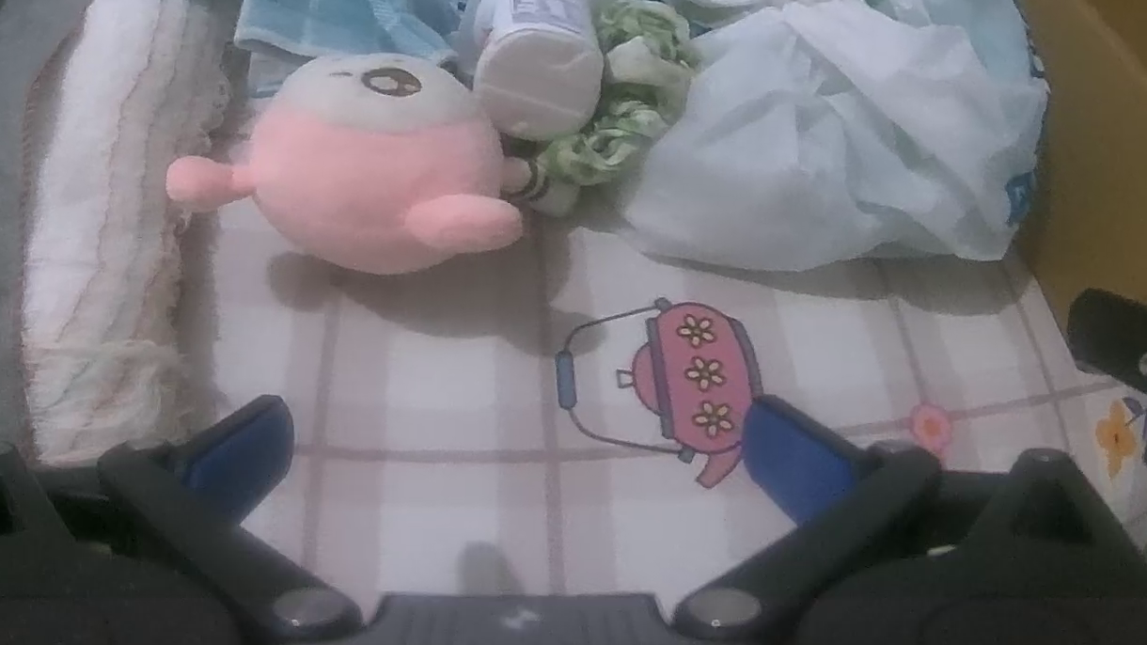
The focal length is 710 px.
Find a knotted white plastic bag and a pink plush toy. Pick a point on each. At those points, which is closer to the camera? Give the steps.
Knotted white plastic bag: at (841, 125), depth ≈ 23.7 cm
Pink plush toy: at (371, 172), depth ≈ 20.9 cm
Compare the depths: 20.9 < 23.7
Answer: pink plush toy
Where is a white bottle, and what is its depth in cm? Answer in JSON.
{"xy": [536, 50], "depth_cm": 24.2}
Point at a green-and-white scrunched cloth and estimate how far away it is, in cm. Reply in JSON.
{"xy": [620, 106], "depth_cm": 26.2}
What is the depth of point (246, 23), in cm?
25.5
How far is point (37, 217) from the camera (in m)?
0.198
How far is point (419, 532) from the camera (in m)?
0.209
